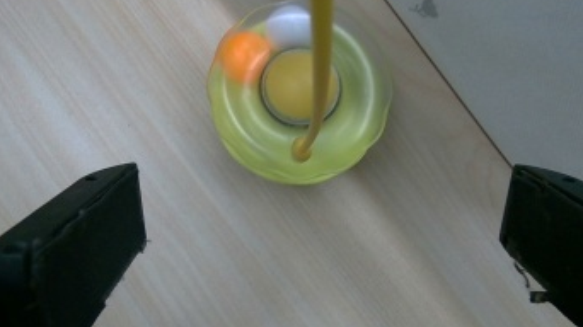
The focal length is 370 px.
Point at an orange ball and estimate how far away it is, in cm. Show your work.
Position in the image: (246, 48)
Opposite edges: (219, 48), (264, 63)
Apparent size = √((264 - 219)² + (63 - 48)²) = 47 px
Real size ≈ 2.4 cm
Distance from the camera = focal length · real size / apparent size = 370 · 2.4 / 47 = 18.9 cm
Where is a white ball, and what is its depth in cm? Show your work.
Position in the image: (288, 21)
Opposite edges: (266, 30), (310, 24)
Apparent size = √((310 - 266)² + (30 - 24)²) = 44 px
Real size ≈ 2.1 cm
Distance from the camera = focal length · real size / apparent size = 370 · 2.1 / 44 = 17.7 cm
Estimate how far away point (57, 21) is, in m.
0.218
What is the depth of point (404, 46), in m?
0.228
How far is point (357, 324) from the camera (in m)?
0.211
